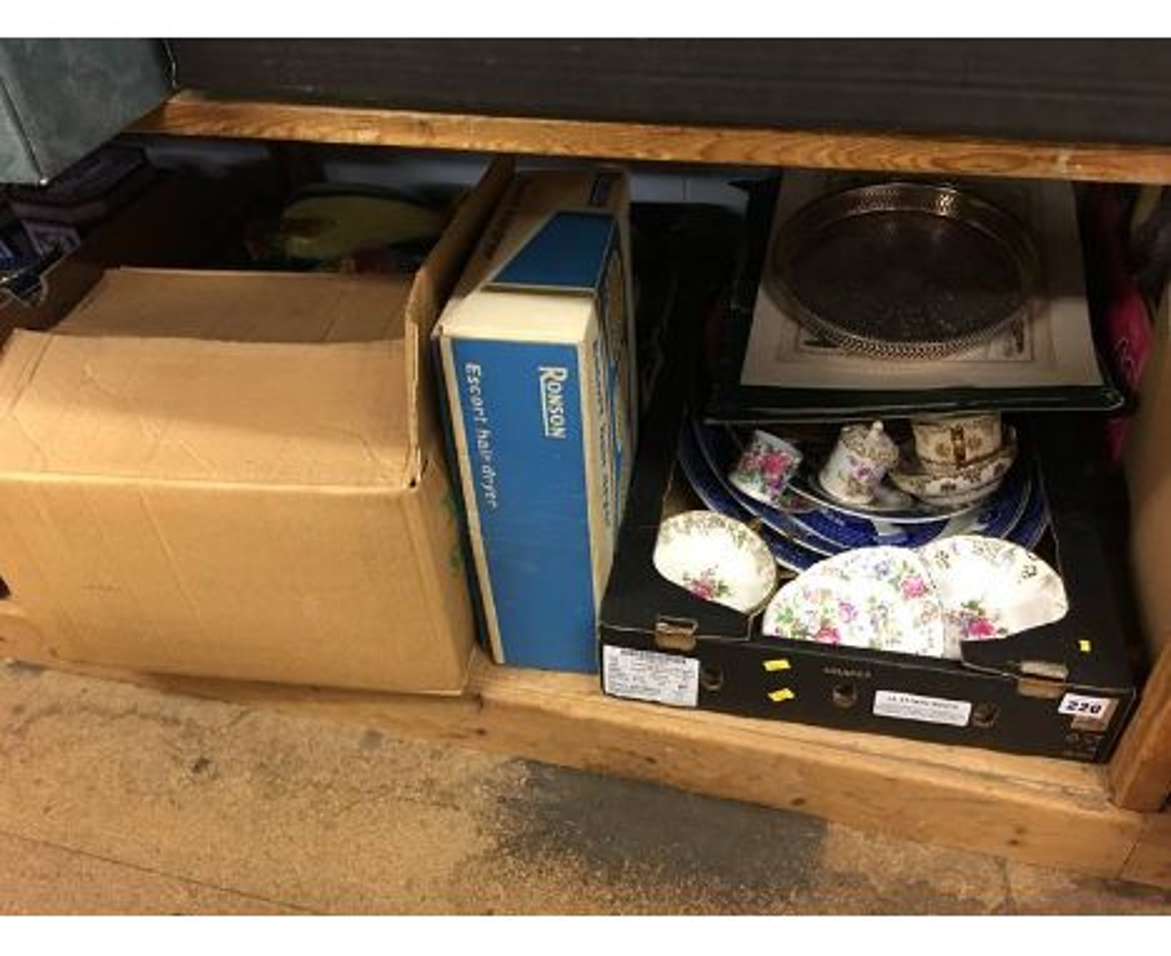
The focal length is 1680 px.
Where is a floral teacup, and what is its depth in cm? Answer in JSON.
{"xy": [716, 559], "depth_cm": 140.7}
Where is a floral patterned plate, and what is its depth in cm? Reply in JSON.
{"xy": [861, 604], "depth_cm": 136.0}
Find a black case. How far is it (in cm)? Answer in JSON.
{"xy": [854, 674], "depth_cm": 132.7}
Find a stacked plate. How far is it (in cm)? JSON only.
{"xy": [854, 524], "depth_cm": 142.5}
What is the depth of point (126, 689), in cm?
159.8
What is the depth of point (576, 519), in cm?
132.6
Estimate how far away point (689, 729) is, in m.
1.418
